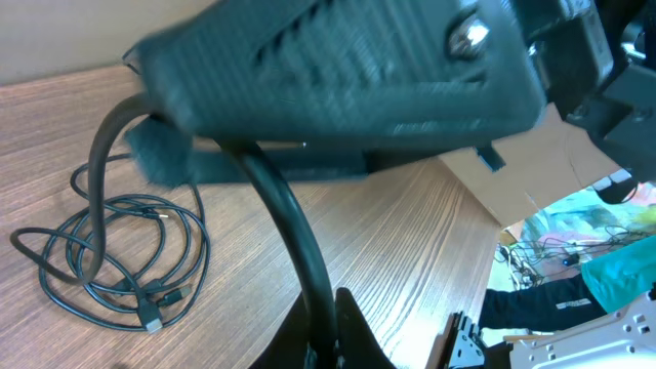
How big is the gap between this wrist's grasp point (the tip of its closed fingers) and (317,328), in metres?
0.022

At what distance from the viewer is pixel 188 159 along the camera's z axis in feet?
0.295

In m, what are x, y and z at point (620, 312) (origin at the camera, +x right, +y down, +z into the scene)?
(0.303, 0.131, 0.341)

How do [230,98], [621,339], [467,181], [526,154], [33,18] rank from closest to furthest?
[230,98] < [621,339] < [33,18] < [526,154] < [467,181]

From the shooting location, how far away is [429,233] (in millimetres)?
740

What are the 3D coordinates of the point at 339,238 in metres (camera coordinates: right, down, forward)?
(0.020, 0.094, 0.594)

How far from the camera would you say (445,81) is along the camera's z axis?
0.069m

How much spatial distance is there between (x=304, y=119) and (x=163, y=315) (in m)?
0.414

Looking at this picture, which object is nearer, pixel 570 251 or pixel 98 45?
pixel 98 45

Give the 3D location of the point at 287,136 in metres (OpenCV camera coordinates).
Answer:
(-0.008, -0.009, 0.061)

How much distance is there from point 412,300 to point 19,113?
65.5cm

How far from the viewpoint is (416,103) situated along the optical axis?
69mm

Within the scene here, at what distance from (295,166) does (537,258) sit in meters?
2.643

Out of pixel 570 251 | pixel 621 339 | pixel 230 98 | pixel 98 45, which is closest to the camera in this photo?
pixel 230 98

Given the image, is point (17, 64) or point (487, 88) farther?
point (17, 64)

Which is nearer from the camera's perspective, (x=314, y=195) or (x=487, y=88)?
(x=487, y=88)

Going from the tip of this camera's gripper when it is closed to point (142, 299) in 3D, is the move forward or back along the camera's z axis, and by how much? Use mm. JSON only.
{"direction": "forward", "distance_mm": 285}

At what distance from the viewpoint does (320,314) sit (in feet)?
0.241

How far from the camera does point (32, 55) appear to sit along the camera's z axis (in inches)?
16.84

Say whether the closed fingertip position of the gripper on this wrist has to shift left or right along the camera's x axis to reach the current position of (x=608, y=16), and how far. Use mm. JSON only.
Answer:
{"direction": "right", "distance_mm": 117}

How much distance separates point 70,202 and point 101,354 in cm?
18.2

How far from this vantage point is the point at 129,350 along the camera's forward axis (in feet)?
1.168

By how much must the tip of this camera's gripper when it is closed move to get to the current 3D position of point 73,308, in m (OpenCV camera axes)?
(-0.267, 0.095, 0.250)

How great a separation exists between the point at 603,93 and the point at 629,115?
0.015 metres

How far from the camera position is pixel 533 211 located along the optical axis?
0.864 meters

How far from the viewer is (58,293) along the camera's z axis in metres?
0.349

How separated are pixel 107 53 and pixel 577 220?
2484 mm
